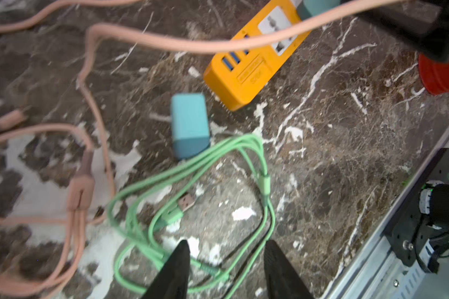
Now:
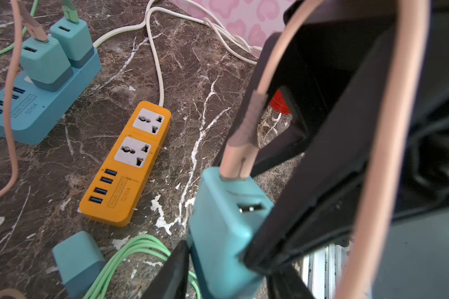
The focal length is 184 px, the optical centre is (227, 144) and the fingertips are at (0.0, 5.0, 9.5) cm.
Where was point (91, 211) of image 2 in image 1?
[221, 74]
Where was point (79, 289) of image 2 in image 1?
[186, 154]
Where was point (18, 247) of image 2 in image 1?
[131, 74]
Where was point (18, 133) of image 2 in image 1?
out of view
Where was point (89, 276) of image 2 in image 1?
[197, 145]
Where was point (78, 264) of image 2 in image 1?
[192, 126]
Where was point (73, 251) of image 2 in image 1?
[191, 109]
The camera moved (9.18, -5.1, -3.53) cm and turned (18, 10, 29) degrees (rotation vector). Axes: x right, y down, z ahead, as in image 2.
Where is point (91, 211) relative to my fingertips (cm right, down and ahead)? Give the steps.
Match in image 1: (221, 74)
Lens distortion: small
With the camera's turn undone = (221, 74) rotated by (-18, -10, -29) degrees = (172, 151)
Shift in x = 172 - 91 = 81 px
Pixels from centre = 172 - 227 = -55 px
Depth = (focal length * move right - pixels from centre * move ahead) / shift = (184 * 9.18 - (-55) * (-3.53)) / 81 = (1689.12 - 194.15) / 81 = 1494.97 / 81 = 18.5 cm
Right of the camera: about -13.7 cm
Down from the camera: about 6.3 cm
Offset = (right, down, depth) - fingertips = (-13.7, 6.3, 18.5) - (0.0, 5.0, 9.5) = (-13.7, 1.3, 9.0) cm
Would closing now pinch that exact spot? no
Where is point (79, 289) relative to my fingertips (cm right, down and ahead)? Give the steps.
Match in image 1: (186, 154)
Lens distortion: small
With the camera's turn undone = (186, 154) rotated by (-18, -10, -29) degrees = (174, 246)
Shift in x = 174 - 79 = 95 px
Pixels from centre = 174 - 227 = -53 px
Depth = (focal length * move right - pixels from centre * move ahead) / shift = (184 * 9.18 - (-53) * (-3.53)) / 95 = (1689.12 - 187.09) / 95 = 1502.03 / 95 = 15.8 cm
Right of the camera: about -12.8 cm
Down from the camera: about 11.8 cm
Offset = (right, down, depth) - fingertips = (-12.8, 11.8, 15.8) - (0.0, 5.0, 9.5) = (-12.8, 6.8, 6.3) cm
Would closing now pinch that exact spot? no
